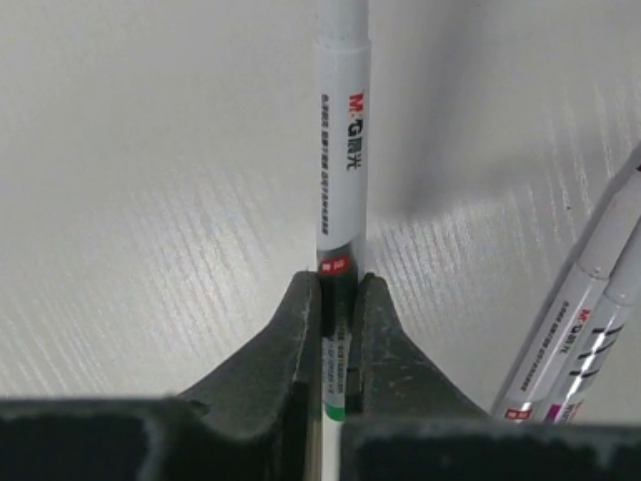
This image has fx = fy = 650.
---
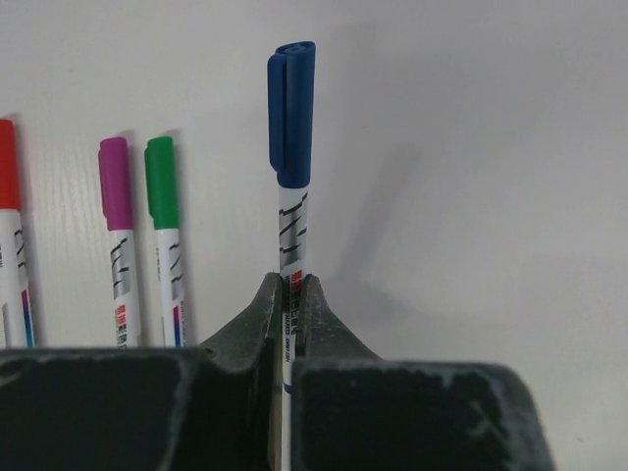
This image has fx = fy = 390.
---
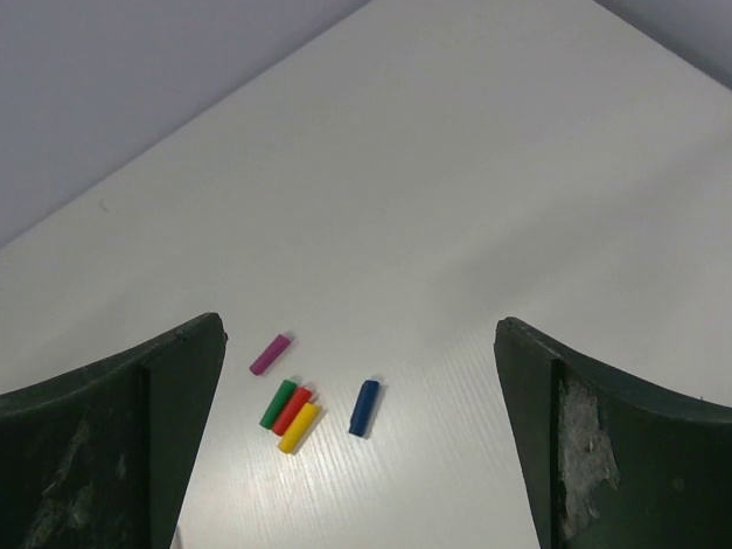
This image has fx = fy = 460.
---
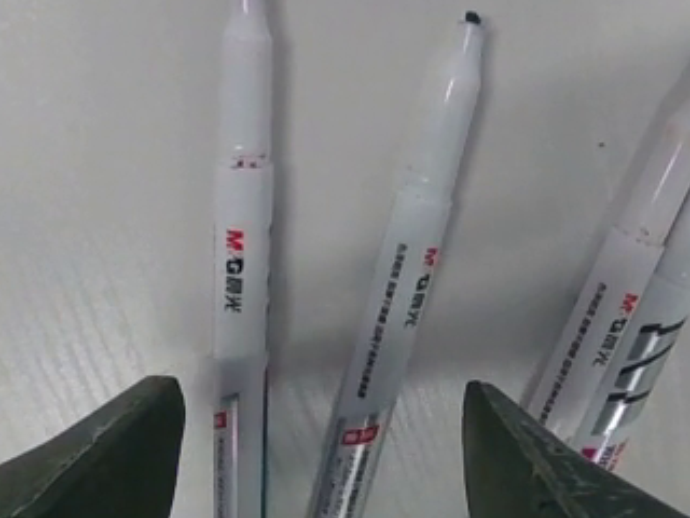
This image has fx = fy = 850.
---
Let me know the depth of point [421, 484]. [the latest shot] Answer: 170mm
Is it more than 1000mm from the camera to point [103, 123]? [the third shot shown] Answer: No
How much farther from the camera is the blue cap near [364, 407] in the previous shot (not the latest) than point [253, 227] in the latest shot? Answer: 189mm
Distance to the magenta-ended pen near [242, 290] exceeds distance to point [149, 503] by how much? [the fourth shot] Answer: 23mm
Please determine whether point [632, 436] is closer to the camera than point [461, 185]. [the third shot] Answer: Yes
